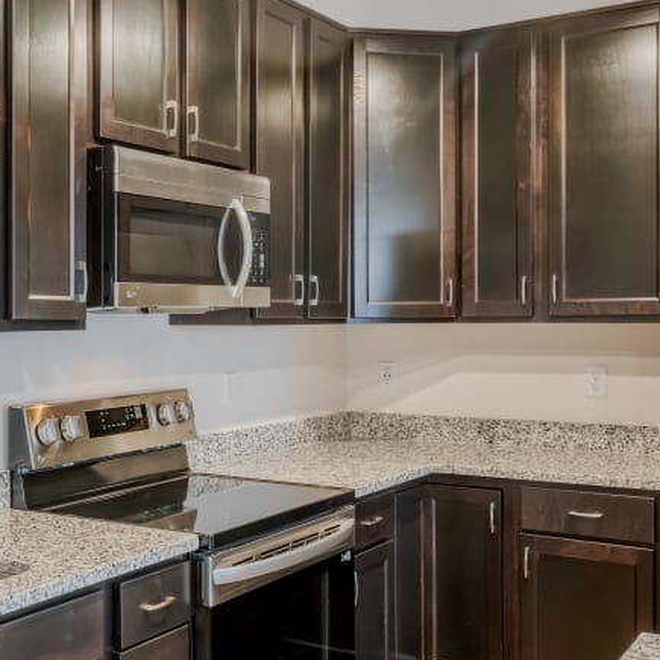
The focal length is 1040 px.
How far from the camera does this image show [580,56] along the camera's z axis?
357 centimetres

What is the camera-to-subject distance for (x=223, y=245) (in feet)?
9.47

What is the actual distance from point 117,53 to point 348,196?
127cm

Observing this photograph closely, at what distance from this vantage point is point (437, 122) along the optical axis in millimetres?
3733

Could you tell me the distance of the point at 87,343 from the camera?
2903 millimetres

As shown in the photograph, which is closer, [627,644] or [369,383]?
[627,644]

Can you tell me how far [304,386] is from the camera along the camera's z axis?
4008 mm

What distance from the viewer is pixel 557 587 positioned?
11.1 ft

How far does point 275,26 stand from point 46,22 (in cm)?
106

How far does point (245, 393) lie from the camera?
3630 mm

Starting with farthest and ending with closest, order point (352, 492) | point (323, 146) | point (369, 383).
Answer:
1. point (369, 383)
2. point (323, 146)
3. point (352, 492)

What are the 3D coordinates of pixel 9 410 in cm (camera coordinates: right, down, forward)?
(-83, 21, 262)

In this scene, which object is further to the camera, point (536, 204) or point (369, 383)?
point (369, 383)

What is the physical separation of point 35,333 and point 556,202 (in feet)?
6.00

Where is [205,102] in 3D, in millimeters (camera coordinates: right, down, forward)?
(-355, -647, 2915)

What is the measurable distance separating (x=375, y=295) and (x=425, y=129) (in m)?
0.61

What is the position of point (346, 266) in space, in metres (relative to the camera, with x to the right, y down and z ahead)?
(0.05, -0.22, 3.65)

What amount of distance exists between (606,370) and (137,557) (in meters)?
2.22

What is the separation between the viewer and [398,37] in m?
3.70

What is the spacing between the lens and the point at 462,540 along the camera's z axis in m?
3.52

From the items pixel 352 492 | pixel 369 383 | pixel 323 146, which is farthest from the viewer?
pixel 369 383

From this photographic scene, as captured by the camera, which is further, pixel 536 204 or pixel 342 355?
pixel 342 355

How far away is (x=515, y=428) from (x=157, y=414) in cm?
151
